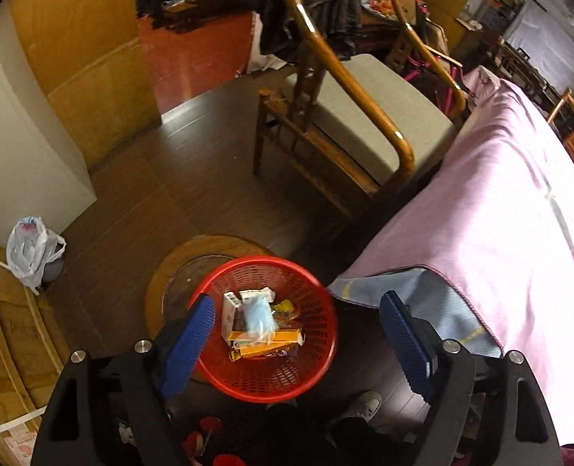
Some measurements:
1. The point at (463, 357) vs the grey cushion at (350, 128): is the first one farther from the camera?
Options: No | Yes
No
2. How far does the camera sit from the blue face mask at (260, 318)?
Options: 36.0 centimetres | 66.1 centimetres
36.0 centimetres
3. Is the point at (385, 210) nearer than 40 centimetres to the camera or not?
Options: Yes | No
No
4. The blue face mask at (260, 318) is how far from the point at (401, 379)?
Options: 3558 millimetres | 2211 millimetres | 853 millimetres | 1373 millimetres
853 millimetres
